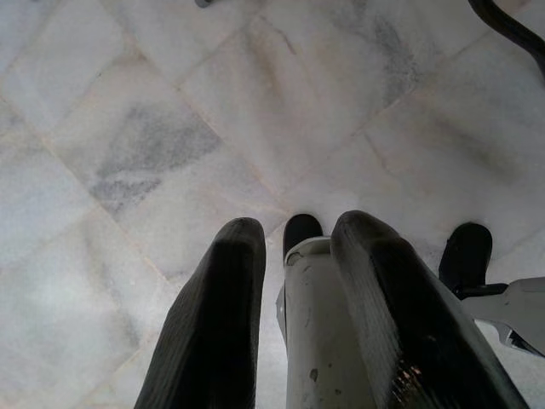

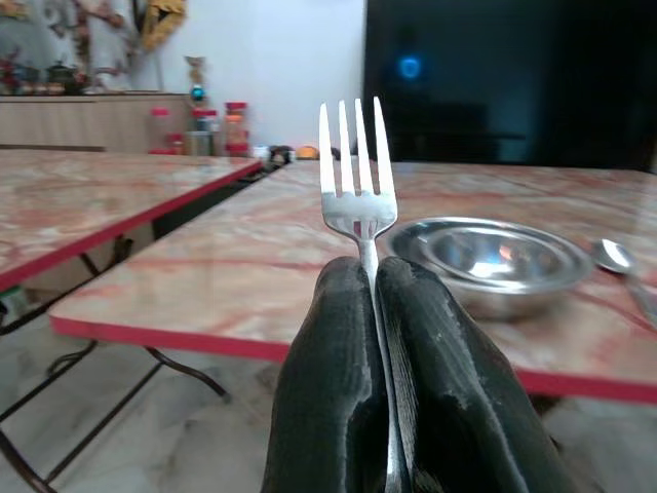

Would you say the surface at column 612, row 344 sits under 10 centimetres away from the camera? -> No
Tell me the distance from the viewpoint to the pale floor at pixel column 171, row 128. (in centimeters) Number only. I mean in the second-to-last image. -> 65.0
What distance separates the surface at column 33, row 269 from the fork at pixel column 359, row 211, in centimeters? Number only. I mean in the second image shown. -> 50.9
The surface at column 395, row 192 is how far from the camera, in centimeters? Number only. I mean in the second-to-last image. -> 62.6
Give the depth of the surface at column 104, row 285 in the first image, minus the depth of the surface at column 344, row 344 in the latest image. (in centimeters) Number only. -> 59.8
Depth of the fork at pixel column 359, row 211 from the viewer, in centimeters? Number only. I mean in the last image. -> 12.6
